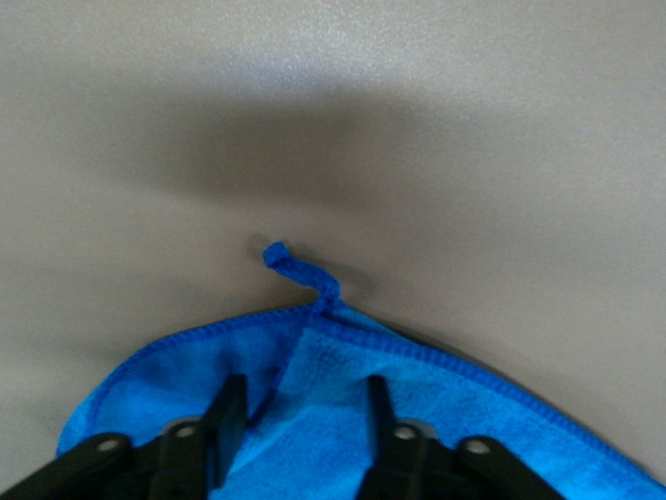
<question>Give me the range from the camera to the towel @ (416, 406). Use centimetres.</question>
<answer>15.5 centimetres.</answer>
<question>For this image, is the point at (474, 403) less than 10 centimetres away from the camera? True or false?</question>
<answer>False.</answer>
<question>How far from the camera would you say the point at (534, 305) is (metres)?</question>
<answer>0.156 metres.</answer>
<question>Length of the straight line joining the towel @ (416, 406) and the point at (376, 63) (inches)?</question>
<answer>4.9 inches.</answer>
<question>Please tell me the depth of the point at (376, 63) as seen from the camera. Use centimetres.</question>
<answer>12.6 centimetres.</answer>
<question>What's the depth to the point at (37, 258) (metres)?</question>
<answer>0.148 metres.</answer>
